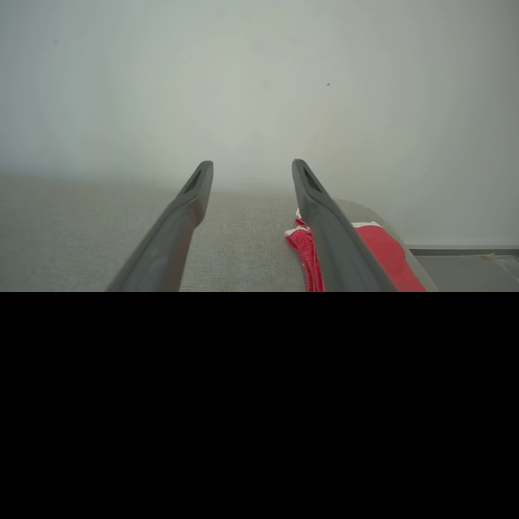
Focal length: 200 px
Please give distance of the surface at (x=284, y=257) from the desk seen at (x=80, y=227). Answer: 299 mm
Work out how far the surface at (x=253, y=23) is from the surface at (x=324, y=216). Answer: 418 mm
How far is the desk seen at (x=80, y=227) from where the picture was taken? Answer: 284 mm
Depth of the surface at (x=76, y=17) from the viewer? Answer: 374 mm
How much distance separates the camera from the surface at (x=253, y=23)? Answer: 379 mm
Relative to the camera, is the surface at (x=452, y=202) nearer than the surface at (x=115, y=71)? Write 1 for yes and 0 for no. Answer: 0
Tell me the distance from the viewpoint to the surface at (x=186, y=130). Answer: 472 mm
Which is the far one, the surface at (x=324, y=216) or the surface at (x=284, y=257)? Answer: the surface at (x=284, y=257)
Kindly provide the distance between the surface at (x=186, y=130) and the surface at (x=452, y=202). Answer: 750 mm
